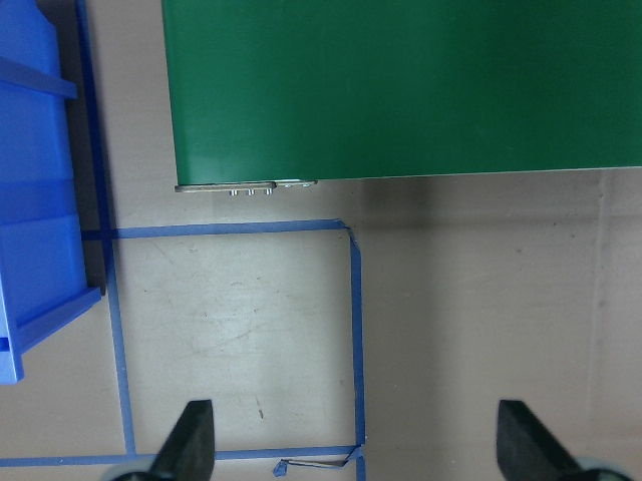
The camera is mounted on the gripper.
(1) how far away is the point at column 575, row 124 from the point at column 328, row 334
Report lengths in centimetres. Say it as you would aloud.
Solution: twenty-nine centimetres
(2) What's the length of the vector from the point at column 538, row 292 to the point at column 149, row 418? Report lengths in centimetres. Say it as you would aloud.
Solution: forty-two centimetres
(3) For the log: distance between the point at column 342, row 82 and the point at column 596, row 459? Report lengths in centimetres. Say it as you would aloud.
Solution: forty-seven centimetres
